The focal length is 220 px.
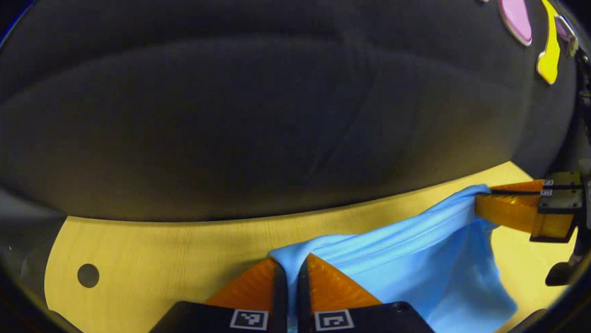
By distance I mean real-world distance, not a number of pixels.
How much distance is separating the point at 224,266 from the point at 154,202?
0.121 meters

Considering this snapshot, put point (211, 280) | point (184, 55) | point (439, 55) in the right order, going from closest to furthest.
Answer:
point (184, 55), point (439, 55), point (211, 280)

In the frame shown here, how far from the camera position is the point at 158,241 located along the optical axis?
0.248m

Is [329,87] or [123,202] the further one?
[123,202]

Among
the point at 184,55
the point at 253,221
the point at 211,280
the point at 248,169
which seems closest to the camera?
the point at 184,55

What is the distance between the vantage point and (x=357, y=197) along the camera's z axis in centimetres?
29.1

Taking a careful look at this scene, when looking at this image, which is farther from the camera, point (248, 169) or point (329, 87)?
point (248, 169)

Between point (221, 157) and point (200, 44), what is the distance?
9.5 cm

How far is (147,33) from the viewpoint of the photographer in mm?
71

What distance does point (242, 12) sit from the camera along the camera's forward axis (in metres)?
0.078

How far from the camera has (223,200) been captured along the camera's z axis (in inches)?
8.90

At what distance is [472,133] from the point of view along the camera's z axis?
8.25 inches

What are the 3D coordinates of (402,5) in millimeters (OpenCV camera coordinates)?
(64, -107, 82)

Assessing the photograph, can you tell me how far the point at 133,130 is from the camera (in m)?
0.116

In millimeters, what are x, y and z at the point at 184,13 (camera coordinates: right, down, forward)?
(-54, -84, 69)

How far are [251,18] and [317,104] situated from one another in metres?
0.073

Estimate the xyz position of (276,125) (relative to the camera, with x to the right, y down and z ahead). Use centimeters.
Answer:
(-1.2, -3.1, 14.2)

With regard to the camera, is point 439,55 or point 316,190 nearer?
point 439,55

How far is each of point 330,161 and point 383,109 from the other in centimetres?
7.0

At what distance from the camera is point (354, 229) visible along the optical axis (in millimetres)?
285

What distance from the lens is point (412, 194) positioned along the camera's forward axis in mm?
334

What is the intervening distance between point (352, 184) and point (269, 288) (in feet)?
0.583

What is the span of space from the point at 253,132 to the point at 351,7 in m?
0.109
